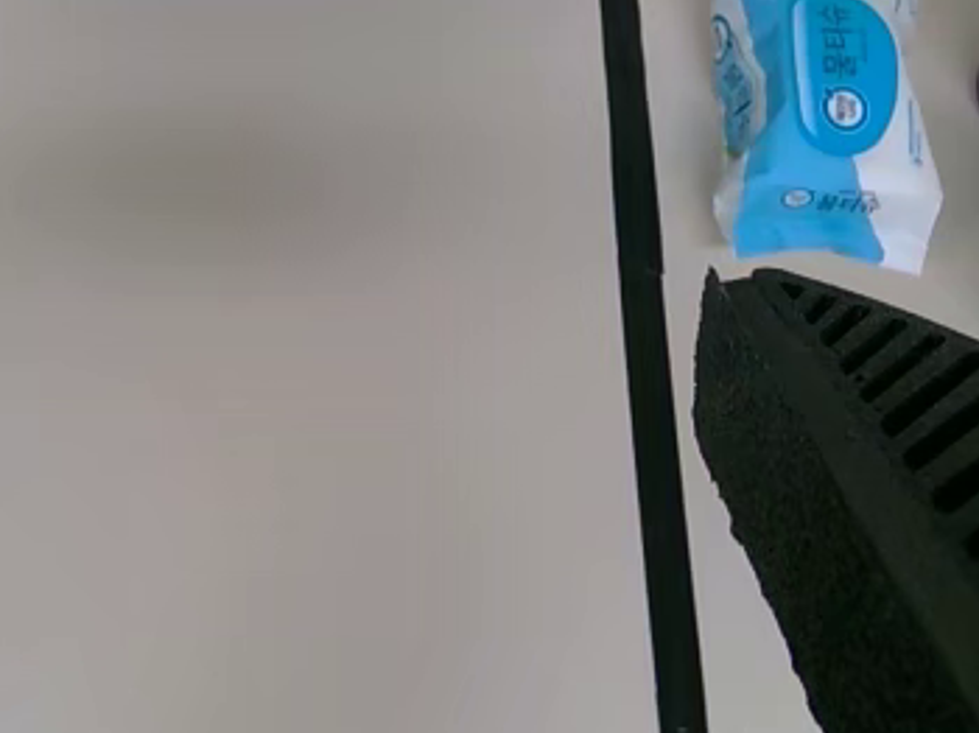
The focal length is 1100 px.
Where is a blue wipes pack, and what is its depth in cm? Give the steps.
Pixel: (829, 158)
Edges: (723, 110), (918, 110)
Apparent size = 918 - 723 = 195 px
Actual size ≈ 8.0 cm
Depth = focal length · actual size / apparent size = 1100 · 8.0 / 195 = 45.1 cm
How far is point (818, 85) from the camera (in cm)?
44.4
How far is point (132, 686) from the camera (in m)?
0.400
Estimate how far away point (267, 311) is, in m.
0.462
